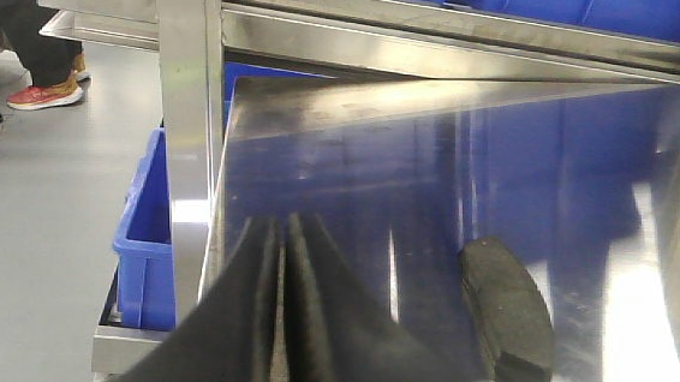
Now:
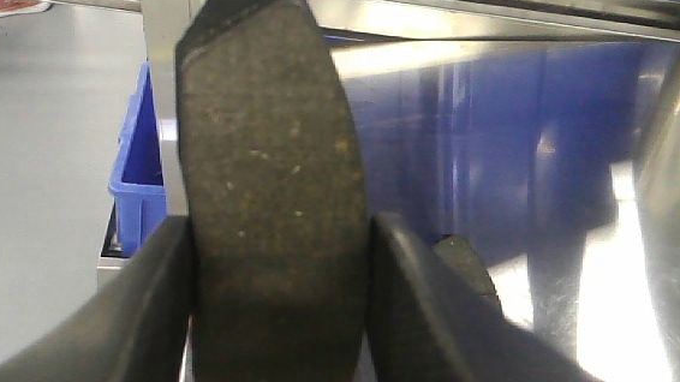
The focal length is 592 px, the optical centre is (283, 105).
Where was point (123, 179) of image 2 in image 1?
[128, 236]
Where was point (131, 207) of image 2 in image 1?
[135, 266]
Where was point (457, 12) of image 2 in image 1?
[472, 51]
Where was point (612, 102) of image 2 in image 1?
[638, 132]
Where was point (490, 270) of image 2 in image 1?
[527, 268]
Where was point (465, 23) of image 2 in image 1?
[481, 62]
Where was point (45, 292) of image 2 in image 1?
[36, 380]
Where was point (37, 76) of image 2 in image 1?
[47, 160]
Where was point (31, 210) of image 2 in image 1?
[29, 293]
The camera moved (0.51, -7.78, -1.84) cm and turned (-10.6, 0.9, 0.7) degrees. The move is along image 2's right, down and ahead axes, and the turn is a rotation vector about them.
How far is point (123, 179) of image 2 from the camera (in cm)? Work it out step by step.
Same point in image 1: (128, 236)
Lens distortion: small
With the camera's turn undone = (128, 236) rotated by (10.6, -0.9, -0.7) degrees = (123, 127)
Disparity in y = 127 - 179 = -52 px
Pixels from centre = 127 - 105 = 22 px
Depth = (focal length · move down - pixels from centre · move ahead) / disparity = (592 · (-7.78) - 22 · (-1.84)) / (-52) = (-4605.76 - (-40.48)) / (-52) = -4565.28 / (-52) = 87.8 cm
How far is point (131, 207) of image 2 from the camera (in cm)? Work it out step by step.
Same point in image 1: (135, 266)
Lens distortion: small
With the camera's turn undone = (135, 266) rotated by (10.6, -0.9, -0.7) degrees = (131, 155)
Disparity in y = 155 - 207 = -52 px
Pixels from centre = 155 - 105 = 50 px
Depth = (focal length · move down - pixels from centre · move ahead) / disparity = (592 · (-7.78) - 50 · (-1.84)) / (-52) = (-4605.76 - (-92)) / (-52) = -4513.76 / (-52) = 86.8 cm
